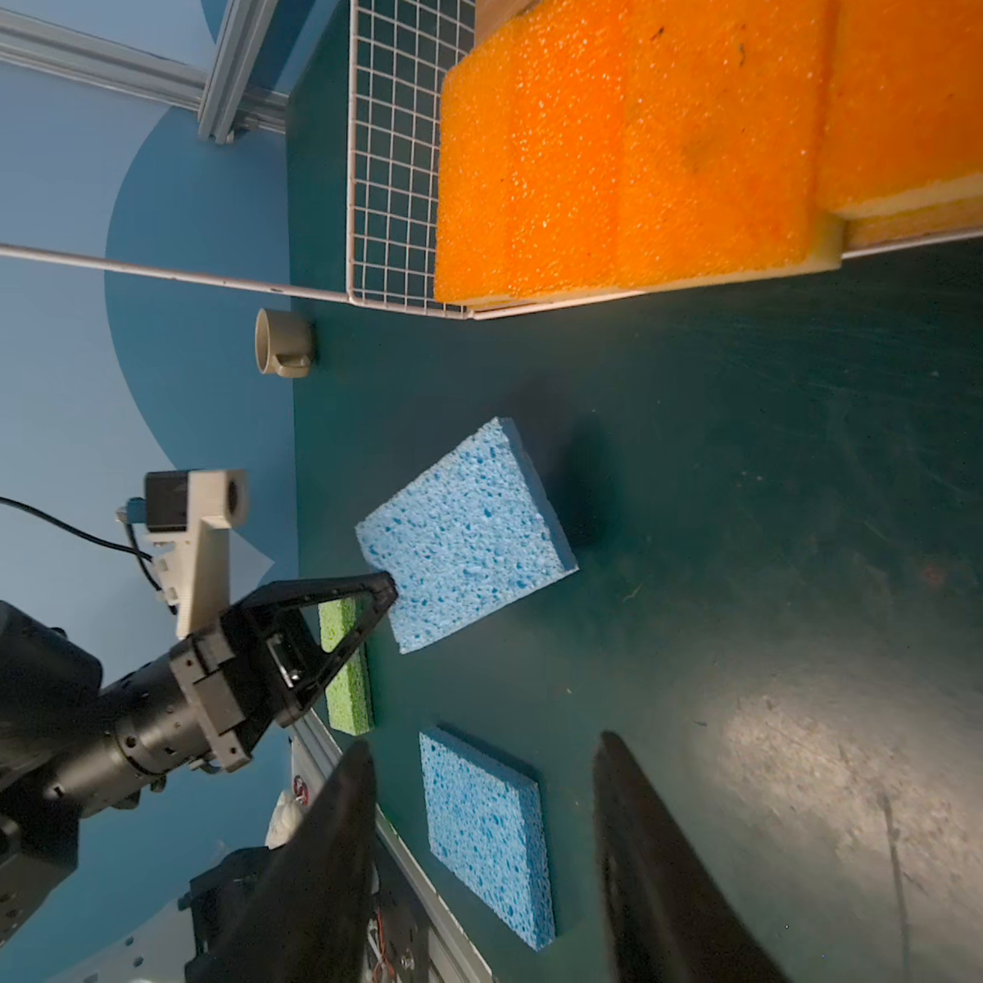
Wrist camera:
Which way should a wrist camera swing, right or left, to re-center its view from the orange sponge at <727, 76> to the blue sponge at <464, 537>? left
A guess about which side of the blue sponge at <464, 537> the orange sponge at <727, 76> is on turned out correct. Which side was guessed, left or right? right
